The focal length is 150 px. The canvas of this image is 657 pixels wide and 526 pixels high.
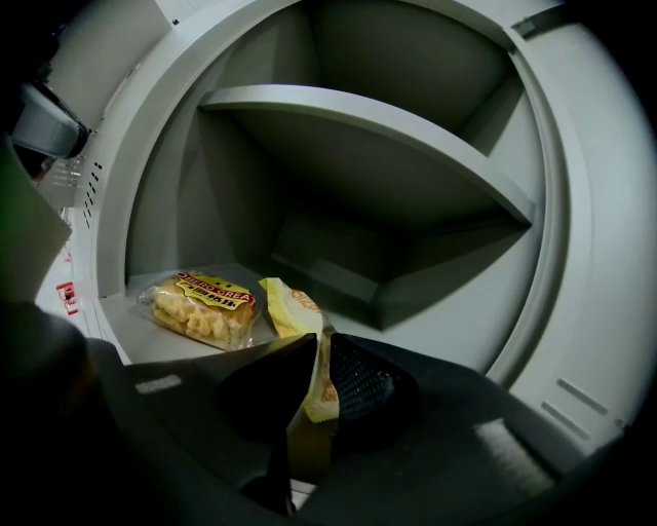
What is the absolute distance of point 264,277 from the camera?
30.0 centimetres

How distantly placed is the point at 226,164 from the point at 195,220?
0.085 metres

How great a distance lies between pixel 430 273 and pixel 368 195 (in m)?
0.151

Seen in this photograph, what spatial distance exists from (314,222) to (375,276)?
228 mm

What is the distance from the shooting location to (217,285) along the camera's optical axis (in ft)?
0.427

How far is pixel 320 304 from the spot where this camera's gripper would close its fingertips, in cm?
19.1

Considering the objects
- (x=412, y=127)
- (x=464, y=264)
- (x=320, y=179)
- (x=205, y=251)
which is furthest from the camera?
(x=320, y=179)

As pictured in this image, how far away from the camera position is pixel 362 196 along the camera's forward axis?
0.241 meters

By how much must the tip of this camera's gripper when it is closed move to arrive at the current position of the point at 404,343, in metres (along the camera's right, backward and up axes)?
(0.114, -0.080, -0.063)

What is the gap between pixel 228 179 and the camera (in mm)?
185

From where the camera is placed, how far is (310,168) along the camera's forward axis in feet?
0.721

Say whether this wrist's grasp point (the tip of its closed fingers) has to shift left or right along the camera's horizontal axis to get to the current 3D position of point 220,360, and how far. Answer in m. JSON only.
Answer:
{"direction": "left", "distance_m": 0.036}

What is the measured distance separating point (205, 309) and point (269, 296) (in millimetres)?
60

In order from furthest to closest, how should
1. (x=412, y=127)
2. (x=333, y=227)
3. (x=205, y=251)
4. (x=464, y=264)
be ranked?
(x=333, y=227) → (x=205, y=251) → (x=464, y=264) → (x=412, y=127)

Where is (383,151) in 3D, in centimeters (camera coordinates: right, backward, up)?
(4.8, -11.3, 9.3)

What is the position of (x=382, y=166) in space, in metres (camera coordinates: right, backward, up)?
(0.055, -0.139, 0.094)

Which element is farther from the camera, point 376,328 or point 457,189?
point 376,328

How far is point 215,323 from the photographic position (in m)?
0.096

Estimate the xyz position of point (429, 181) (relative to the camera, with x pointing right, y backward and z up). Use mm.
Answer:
(95, -121, 73)

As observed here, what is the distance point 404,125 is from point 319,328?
6.07 inches

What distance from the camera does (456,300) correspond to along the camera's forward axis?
13.3 cm

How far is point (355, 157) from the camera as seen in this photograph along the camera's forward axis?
14.4 centimetres

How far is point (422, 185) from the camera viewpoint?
0.134m

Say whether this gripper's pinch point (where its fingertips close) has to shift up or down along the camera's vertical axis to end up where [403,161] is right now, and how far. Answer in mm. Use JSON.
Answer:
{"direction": "up", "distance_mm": 138}

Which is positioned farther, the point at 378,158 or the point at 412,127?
the point at 378,158

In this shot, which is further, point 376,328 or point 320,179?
point 376,328
